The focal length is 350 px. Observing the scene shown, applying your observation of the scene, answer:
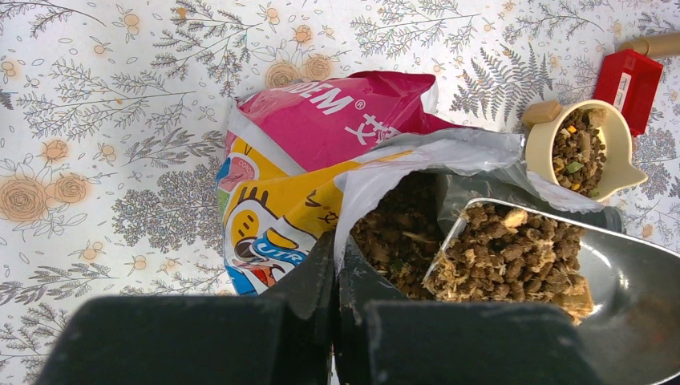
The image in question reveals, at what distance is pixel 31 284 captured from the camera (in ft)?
1.10

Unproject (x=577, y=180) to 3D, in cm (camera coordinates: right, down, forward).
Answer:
(28.6, -1.9, 41.4)

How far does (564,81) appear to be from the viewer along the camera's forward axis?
0.46m

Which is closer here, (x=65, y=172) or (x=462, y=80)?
(x=65, y=172)

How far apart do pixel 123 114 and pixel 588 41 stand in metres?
0.59

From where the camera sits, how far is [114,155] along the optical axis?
34.3cm

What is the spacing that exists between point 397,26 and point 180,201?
31.4cm

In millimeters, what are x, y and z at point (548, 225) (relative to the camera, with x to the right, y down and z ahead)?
(100, 14, 166)

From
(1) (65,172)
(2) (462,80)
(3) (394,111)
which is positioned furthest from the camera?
(2) (462,80)

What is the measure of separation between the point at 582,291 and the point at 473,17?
373 mm

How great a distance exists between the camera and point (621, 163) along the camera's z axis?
436mm

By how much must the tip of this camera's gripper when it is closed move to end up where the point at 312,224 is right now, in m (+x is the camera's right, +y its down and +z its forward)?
(-0.011, -0.006, 0.004)

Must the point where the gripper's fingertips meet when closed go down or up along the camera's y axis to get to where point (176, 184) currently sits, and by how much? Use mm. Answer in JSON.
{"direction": "up", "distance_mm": 32}

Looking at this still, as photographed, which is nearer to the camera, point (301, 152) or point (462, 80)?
point (301, 152)

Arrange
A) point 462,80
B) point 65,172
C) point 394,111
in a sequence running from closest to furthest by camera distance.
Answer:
point 394,111, point 65,172, point 462,80

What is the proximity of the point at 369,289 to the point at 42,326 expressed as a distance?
16.20 inches

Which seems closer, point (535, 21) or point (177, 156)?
point (177, 156)

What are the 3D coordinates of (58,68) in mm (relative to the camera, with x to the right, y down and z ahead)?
(-272, -123, 327)

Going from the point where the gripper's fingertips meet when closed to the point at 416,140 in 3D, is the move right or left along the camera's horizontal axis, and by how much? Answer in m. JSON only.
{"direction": "right", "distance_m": 0.035}

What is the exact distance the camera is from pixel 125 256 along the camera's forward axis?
0.35 m

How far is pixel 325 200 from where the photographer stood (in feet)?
0.46

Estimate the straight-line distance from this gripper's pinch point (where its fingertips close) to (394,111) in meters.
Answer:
0.07

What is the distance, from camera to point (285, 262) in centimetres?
18.0

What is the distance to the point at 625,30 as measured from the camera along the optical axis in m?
0.48

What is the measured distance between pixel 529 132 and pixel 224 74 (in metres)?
0.39

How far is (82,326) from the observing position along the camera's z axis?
0.106ft
